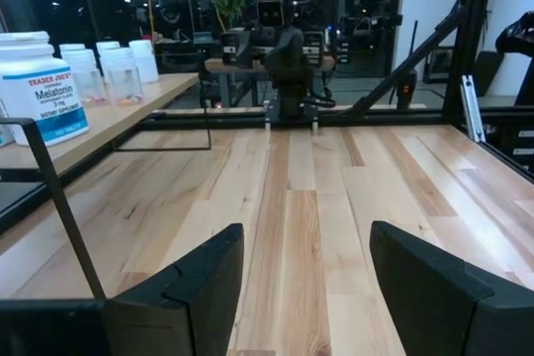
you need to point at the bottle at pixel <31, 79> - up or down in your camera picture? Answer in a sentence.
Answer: Seen from the hand camera, aiming at the bottle at pixel <31, 79> calls for a shift up.
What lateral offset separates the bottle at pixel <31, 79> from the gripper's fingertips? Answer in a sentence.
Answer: With respect to the gripper tips, the lateral displacement of the bottle at pixel <31, 79> is 0.197 m left.
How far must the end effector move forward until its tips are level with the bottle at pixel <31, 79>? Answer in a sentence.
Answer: Along the tool axis, the bottle at pixel <31, 79> sits beyond the tool tip by 0.155 m.
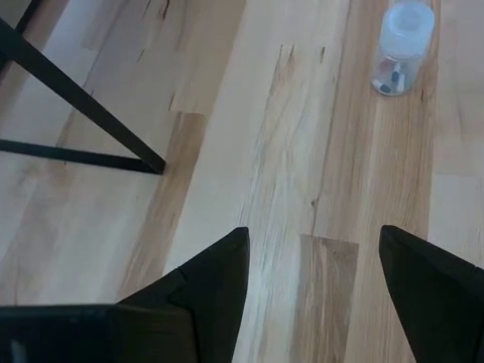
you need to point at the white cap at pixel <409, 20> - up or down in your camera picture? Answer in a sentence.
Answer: Seen from the hand camera, aiming at the white cap at pixel <409, 20> calls for a shift up.
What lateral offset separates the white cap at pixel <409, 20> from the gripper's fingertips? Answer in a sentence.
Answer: With respect to the gripper tips, the lateral displacement of the white cap at pixel <409, 20> is 0.070 m right.
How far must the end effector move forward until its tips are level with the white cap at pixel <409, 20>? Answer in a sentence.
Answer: Along the tool axis, the white cap at pixel <409, 20> sits beyond the tool tip by 0.135 m.
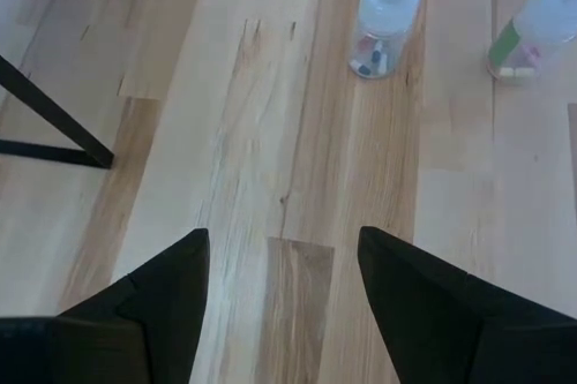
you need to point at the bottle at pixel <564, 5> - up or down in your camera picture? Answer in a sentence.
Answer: Seen from the hand camera, aiming at the bottle at pixel <564, 5> calls for a shift up.
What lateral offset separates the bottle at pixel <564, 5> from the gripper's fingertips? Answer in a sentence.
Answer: With respect to the gripper tips, the lateral displacement of the bottle at pixel <564, 5> is 0.154 m right.
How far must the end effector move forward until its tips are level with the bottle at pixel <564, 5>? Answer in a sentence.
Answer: Along the tool axis, the bottle at pixel <564, 5> sits beyond the tool tip by 0.116 m.
